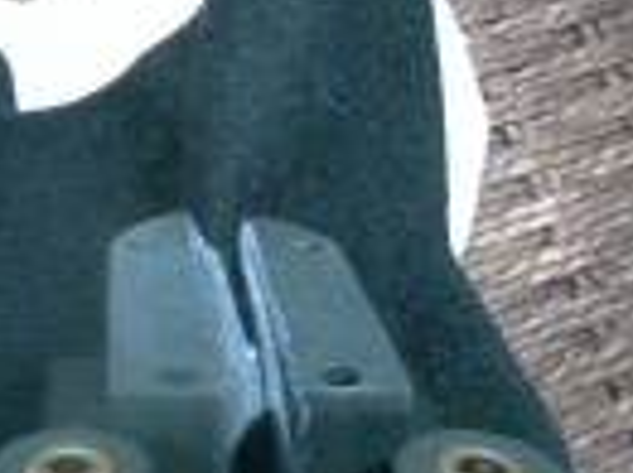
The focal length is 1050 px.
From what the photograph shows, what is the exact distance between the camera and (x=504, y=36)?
0.250 meters

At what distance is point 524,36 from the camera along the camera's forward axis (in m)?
0.252

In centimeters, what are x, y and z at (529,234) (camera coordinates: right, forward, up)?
(4.4, 24.0, 0.0)

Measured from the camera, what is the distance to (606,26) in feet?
0.849

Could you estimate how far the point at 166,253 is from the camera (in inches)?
4.36

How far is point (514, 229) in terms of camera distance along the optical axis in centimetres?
23.9

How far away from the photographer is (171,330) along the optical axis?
0.292ft

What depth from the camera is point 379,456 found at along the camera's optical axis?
8.2 cm

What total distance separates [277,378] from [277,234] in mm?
31

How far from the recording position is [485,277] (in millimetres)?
234

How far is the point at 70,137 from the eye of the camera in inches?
6.84

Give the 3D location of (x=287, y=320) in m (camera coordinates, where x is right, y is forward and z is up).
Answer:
(-0.003, 0.091, -0.007)

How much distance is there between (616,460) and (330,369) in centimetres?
16.4

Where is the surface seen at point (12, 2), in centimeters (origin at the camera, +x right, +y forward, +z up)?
(-6.3, 21.1, 4.9)
